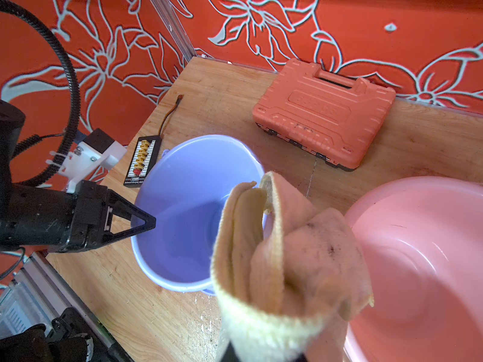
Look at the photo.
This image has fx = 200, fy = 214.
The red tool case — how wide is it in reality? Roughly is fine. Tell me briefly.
Somewhere near 27 centimeters.

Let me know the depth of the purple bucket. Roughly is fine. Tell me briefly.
Close to 38 centimeters.

